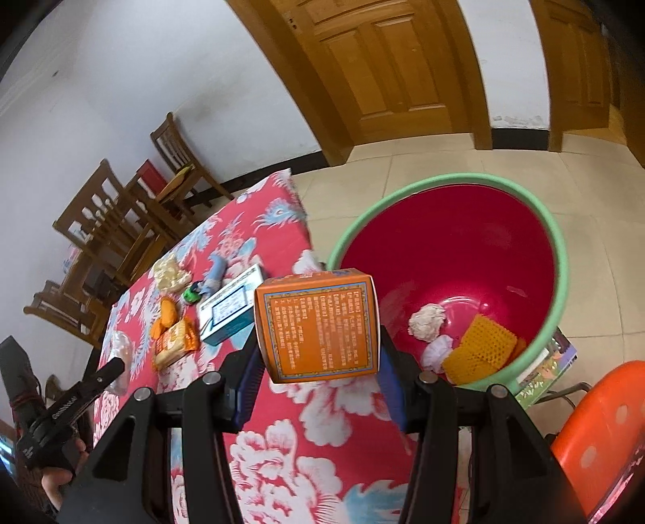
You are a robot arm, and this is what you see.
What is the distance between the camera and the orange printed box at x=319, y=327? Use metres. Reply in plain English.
The orange printed box at x=319, y=327 lies at roughly 0.097 metres from the camera.

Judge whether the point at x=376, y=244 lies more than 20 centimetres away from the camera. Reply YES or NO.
YES.

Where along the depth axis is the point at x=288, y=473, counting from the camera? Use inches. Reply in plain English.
From the lens, the point at x=288, y=473 is about 5.2 inches away.

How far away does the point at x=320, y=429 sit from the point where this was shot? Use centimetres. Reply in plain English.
The distance between the lens and the point at x=320, y=429 is 14.6 centimetres.

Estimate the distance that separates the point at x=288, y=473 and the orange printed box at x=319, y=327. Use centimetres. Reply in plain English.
The distance of the point at x=288, y=473 from the orange printed box at x=319, y=327 is about 13.1 centimetres.

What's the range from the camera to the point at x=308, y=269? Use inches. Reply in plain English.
The estimated depth of the point at x=308, y=269 from the camera is 9.5 inches.

